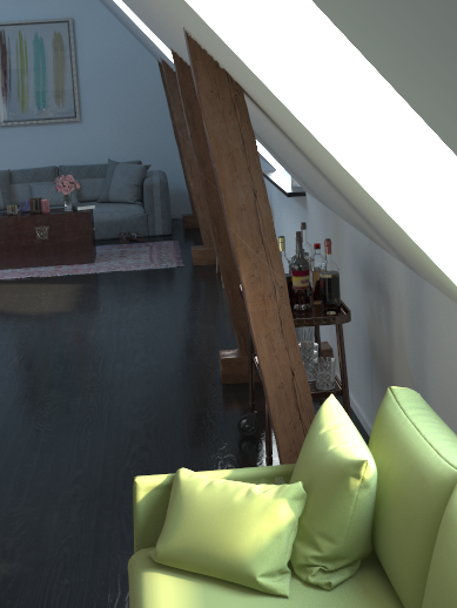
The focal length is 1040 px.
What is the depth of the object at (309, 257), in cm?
463.4
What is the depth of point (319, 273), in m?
4.40
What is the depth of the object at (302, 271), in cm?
433.0
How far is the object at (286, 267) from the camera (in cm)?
438.9
